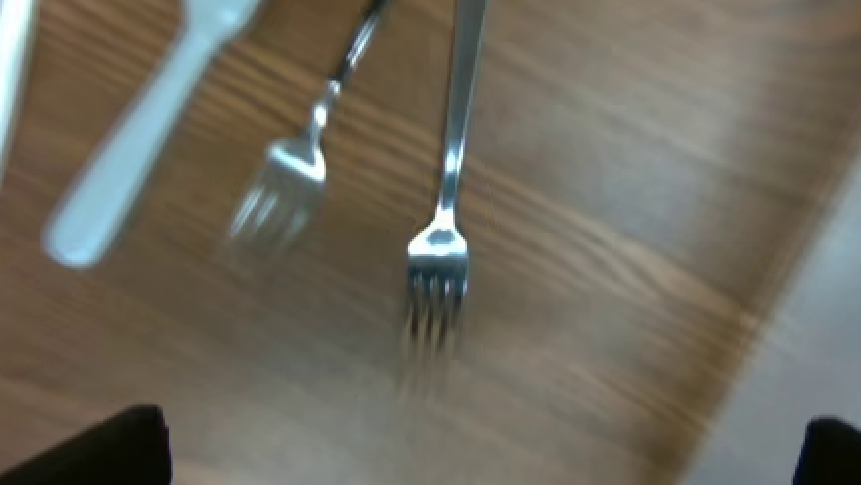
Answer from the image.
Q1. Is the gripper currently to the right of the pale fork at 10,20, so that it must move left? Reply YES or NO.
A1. YES

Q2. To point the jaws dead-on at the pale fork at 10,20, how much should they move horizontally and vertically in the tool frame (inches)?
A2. left 7.0 inches, up 1.2 inches

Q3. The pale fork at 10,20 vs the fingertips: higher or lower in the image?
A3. higher

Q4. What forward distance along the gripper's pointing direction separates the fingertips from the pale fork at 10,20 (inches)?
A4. 6.9 inches

